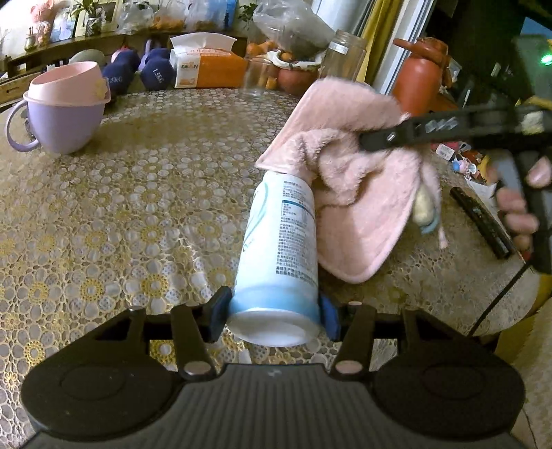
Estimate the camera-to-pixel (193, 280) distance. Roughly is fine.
177 mm
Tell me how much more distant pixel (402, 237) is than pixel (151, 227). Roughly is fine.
76 mm
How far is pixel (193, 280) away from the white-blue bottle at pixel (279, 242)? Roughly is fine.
77 mm
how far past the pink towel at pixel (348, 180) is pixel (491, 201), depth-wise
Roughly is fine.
237 mm
